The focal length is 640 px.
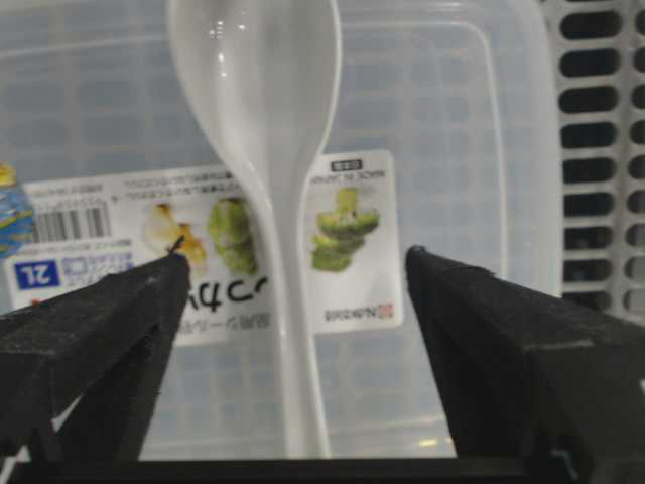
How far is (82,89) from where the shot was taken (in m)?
0.177

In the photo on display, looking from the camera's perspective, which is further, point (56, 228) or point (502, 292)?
point (56, 228)

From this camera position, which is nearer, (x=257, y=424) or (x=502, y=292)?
(x=502, y=292)

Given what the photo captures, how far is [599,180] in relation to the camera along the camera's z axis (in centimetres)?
26.4

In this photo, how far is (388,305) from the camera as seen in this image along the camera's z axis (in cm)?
19.0

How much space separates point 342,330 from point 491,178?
0.203ft

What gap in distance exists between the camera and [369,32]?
176mm

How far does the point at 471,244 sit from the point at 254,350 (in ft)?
0.235

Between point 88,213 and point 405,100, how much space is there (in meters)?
0.095

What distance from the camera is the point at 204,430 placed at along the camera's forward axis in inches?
7.79

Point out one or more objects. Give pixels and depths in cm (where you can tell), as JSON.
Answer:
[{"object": "clear container", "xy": [454, 121]}, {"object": "chinese spoon", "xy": [264, 151], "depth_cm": 17.7}]

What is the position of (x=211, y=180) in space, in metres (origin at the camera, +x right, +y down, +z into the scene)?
(-0.028, -0.016, 0.181)

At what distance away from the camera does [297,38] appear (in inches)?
6.74

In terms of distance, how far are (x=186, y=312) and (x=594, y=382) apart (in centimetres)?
12.9

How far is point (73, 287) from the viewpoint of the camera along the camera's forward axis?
18.7 cm

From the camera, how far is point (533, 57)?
17.9 centimetres

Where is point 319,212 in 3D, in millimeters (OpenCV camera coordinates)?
(3, -7, 184)
